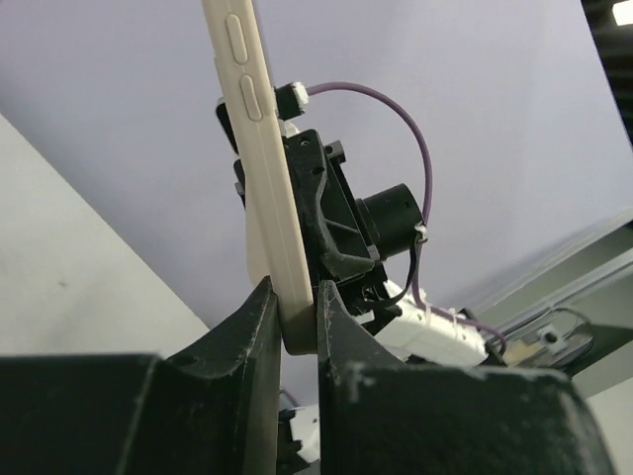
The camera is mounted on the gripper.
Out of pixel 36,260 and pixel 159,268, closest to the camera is pixel 36,260.
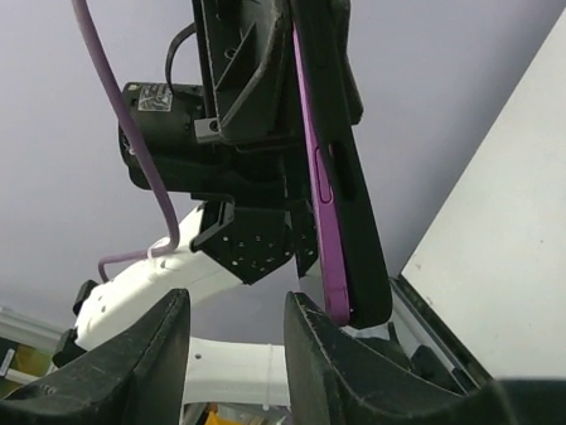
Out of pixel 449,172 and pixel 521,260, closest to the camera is pixel 521,260.
